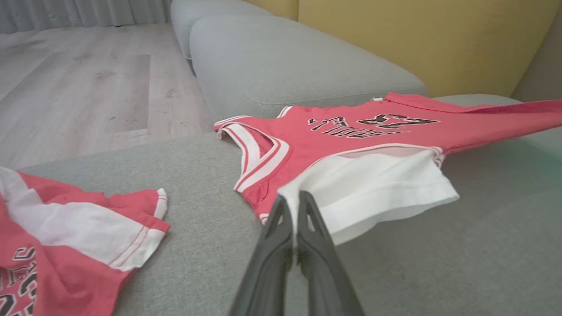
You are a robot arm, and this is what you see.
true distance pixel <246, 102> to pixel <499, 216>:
49.6 centimetres
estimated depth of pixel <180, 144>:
35.2 centimetres
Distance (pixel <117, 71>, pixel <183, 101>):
68.6 centimetres
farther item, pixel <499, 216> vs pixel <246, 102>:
pixel <246, 102>
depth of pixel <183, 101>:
133.5 centimetres
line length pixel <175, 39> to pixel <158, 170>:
251.8 centimetres
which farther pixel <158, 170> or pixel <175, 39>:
pixel <175, 39>
